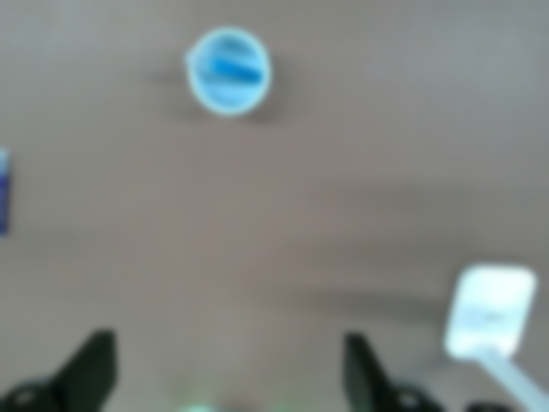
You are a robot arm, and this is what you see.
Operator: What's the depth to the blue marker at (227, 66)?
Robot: 44.5 centimetres
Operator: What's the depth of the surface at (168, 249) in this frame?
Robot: 58.4 centimetres
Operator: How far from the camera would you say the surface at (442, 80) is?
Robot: 54.0 centimetres
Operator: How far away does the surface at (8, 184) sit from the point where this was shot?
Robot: 53.7 centimetres
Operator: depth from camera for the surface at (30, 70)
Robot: 49.8 centimetres
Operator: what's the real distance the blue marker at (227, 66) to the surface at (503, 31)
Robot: 37.9 centimetres
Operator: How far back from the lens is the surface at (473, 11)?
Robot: 51.7 centimetres
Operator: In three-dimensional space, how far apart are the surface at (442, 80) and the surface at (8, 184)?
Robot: 62.8 centimetres
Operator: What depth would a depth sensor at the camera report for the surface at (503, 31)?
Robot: 52.7 centimetres
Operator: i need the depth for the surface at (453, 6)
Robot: 51.4 centimetres
